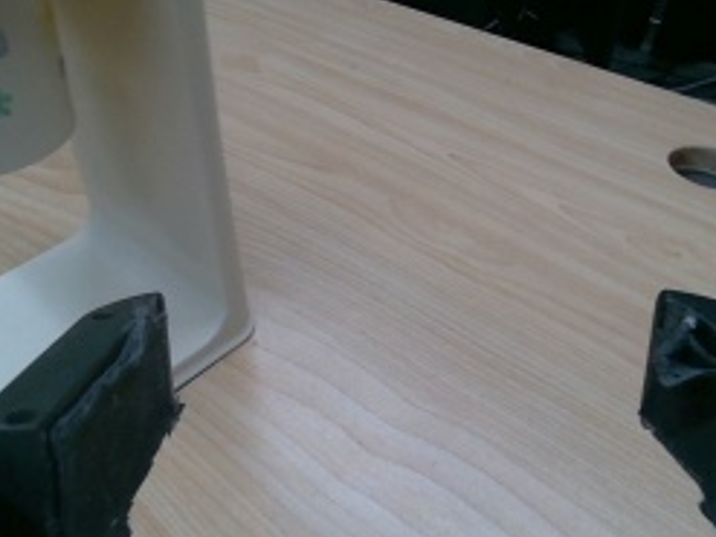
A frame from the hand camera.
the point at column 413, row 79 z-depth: 460 millimeters
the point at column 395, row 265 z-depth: 307 millimeters
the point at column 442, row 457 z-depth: 227 millimeters
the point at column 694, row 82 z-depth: 2029 millimeters
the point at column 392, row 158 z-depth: 381 millimeters
